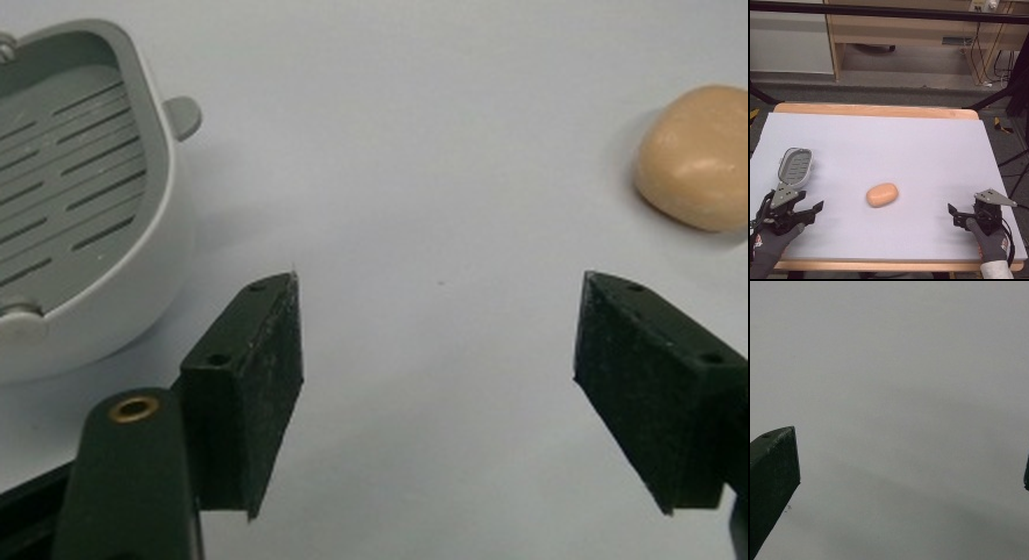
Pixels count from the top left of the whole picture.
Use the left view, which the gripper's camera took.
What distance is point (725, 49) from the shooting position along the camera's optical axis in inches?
11.83

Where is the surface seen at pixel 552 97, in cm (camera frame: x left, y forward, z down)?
(-9.2, 25.9, -9.5)

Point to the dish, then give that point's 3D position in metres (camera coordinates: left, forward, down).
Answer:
(33, 197), at (0.099, 0.150, -0.024)

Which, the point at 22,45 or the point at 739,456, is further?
the point at 22,45

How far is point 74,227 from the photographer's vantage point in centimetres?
13.8

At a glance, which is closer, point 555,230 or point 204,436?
point 204,436

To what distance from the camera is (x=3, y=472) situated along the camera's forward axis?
0.451 ft

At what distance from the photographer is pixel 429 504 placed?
136 millimetres

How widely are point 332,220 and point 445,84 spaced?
4.44 inches

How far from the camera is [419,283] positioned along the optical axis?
0.595ft

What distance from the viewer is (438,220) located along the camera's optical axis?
201mm

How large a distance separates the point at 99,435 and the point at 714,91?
0.27 m

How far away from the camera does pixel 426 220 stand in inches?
7.89

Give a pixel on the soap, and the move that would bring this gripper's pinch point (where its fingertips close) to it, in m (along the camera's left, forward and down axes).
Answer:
(718, 156), offset (-0.125, 0.084, -0.057)

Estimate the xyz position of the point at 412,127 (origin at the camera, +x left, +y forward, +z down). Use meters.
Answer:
(-0.018, 0.237, -0.072)

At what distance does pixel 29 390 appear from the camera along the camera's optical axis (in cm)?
15.2

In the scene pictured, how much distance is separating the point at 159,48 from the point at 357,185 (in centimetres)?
14.7

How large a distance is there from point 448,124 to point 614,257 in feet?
0.32

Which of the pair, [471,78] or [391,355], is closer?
[391,355]
